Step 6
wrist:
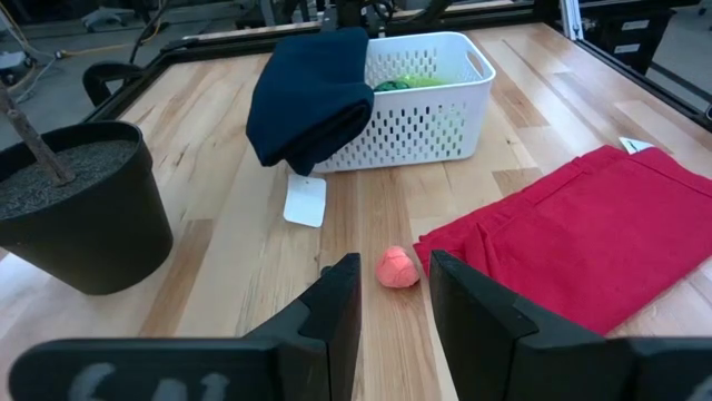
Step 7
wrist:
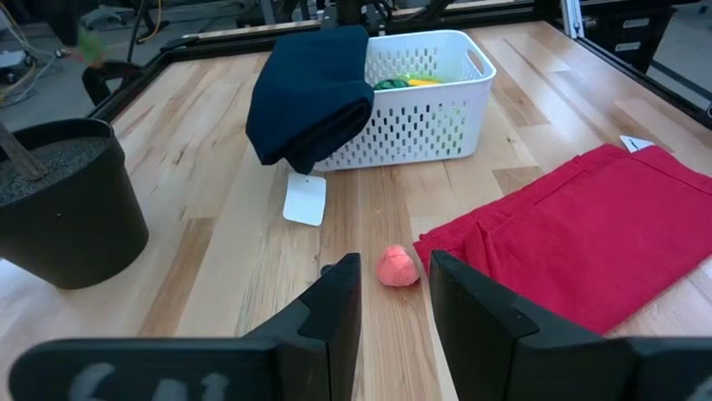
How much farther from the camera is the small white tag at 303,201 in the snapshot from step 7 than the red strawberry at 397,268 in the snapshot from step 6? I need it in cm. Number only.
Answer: 6.7
